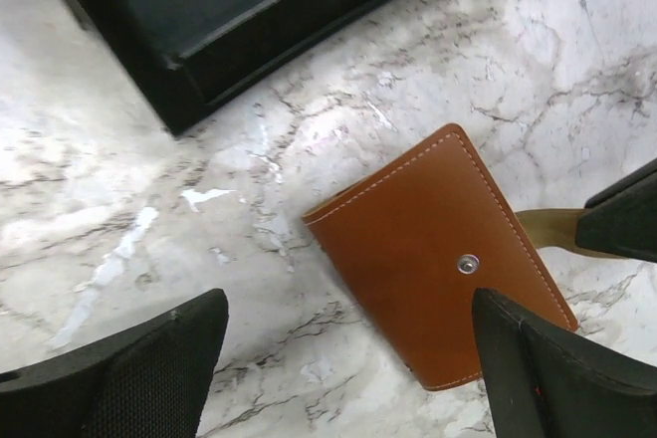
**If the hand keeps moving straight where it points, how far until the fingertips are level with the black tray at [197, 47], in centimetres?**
About 4.6 centimetres.

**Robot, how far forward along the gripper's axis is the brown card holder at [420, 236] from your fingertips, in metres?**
About 0.031 metres.

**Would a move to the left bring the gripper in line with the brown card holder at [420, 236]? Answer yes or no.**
No.

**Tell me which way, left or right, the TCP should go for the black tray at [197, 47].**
Left.

